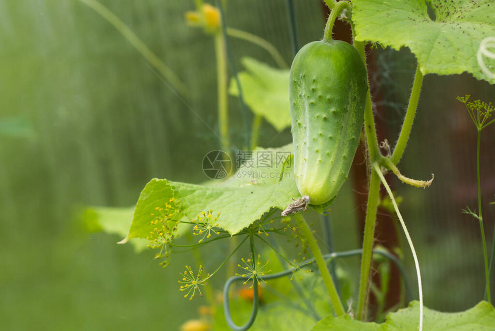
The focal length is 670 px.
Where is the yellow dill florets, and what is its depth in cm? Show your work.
Position in the image: (164, 228)
Opposite edges: (160, 263), (171, 198)
Size in pixels = sqrt((171 - 160)^2 + (263 - 198)^2) = 66 px
True size ≈ 4.1 cm
Distance from the camera = focal length * true size / size in pixels = 670 * 4.1 / 66 = 41.6 cm
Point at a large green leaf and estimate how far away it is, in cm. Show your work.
Position in the image: (223, 195)
Opposite edges: (133, 216), (294, 180)
Size in pixels = sqrt((294 - 133)^2 + (216 - 180)^2) = 165 px
True size ≈ 10.3 cm
Distance from the camera = focal length * true size / size in pixels = 670 * 10.3 / 165 = 41.8 cm
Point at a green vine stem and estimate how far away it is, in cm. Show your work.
Position in the image: (371, 192)
Opposite edges: (353, 24), (362, 319)
Size in pixels = sqrt((362 - 353)^2 + (319 - 24)^2) = 295 px
True size ≈ 19.6 cm
Distance from the camera = focal length * true size / size in pixels = 670 * 19.6 / 295 = 44.5 cm
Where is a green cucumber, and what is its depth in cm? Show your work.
Position in the image: (326, 115)
Opposite edges: (319, 204), (331, 40)
Size in pixels = sqrt((331 - 319)^2 + (204 - 40)^2) = 164 px
True size ≈ 9.8 cm
Distance from the camera = focal length * true size / size in pixels = 670 * 9.8 / 164 = 40.0 cm
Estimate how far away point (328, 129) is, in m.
0.403
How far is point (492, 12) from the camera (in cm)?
39.6
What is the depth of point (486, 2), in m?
0.404
